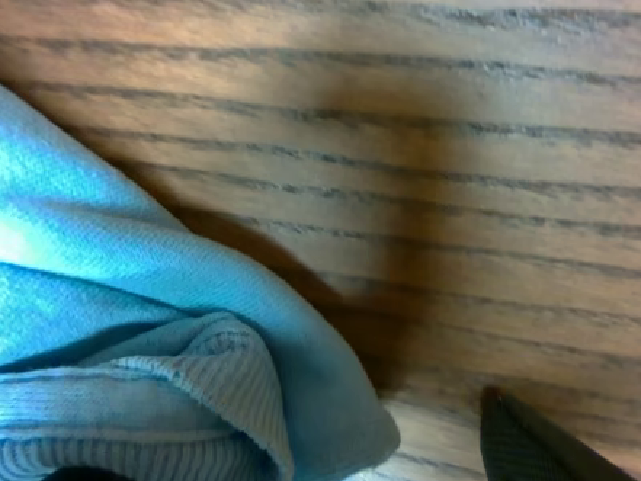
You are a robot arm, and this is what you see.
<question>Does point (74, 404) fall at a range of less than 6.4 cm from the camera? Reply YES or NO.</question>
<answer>NO</answer>
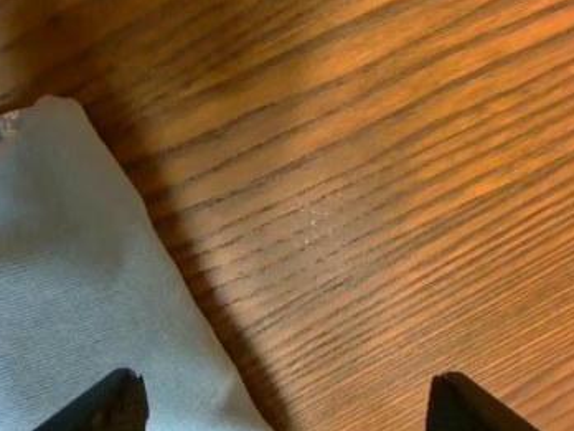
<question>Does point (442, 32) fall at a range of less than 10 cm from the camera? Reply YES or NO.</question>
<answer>NO</answer>
